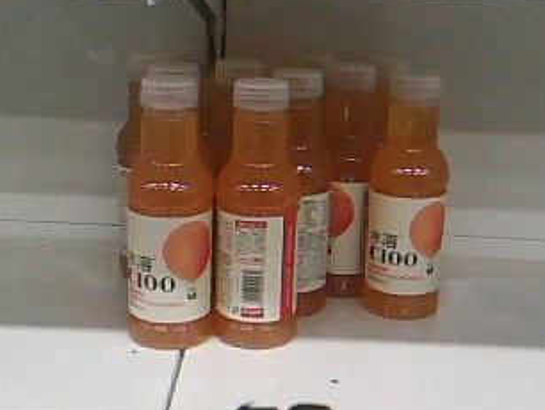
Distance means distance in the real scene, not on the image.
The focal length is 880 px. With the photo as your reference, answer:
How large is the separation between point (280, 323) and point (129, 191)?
5.86 inches

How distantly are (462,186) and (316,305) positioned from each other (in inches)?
8.89

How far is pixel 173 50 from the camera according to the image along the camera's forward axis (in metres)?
0.829

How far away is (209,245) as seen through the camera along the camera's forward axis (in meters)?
0.645

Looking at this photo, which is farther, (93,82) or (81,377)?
(93,82)

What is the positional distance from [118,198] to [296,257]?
0.269 m

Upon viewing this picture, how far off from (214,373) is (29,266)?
0.263 meters

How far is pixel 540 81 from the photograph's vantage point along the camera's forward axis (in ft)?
2.714

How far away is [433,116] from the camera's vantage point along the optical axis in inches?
27.13

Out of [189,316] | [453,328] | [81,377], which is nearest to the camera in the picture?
[81,377]

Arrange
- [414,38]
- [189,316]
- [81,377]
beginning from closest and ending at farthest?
[81,377] → [189,316] → [414,38]

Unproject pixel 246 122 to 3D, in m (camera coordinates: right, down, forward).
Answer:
(-0.019, -0.058, 0.625)

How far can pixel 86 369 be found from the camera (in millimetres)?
619

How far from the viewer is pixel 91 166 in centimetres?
86.0

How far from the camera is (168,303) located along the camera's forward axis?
64.3 cm

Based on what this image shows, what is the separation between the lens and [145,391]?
59.5 centimetres

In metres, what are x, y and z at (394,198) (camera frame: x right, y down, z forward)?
(0.096, -0.005, 0.693)

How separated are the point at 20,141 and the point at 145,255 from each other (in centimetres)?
28.5

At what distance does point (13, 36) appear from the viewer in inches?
32.67

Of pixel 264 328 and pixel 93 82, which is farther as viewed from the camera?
pixel 93 82

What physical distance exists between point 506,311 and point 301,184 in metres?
0.221

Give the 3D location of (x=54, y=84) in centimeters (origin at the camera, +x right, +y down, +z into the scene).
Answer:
(-20.6, -11.3, 84.1)
